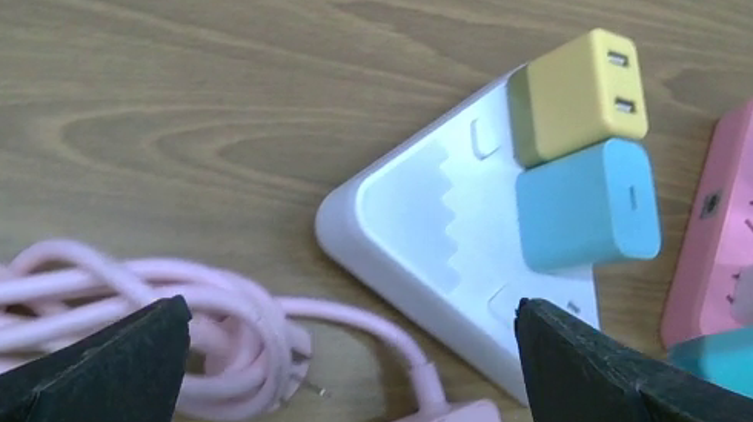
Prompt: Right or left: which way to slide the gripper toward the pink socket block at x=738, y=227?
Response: right

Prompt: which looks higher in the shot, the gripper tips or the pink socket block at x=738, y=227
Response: the pink socket block at x=738, y=227

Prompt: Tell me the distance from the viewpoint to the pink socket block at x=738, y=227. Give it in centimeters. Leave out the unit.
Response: 28.7

